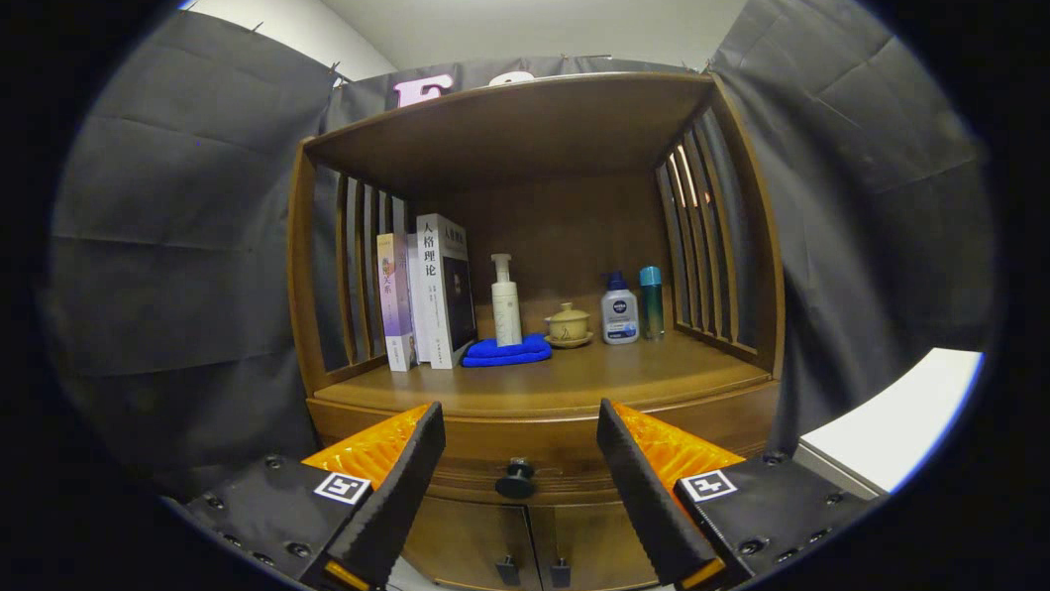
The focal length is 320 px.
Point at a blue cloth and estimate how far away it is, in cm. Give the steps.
Pixel: (484, 355)
Edge pixels: (465, 356), (549, 345)
Size in the image = sqrt((549 - 465)^2 + (356 - 345)^2) = 85 px
True size ≈ 13.0 cm
Depth = focal length * true size / size in the image = 320 * 13.0 / 85 = 48.9 cm
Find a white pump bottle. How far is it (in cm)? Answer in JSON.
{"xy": [502, 288], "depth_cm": 54.6}
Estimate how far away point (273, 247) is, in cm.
82.7
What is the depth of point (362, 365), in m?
0.44
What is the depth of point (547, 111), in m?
0.36
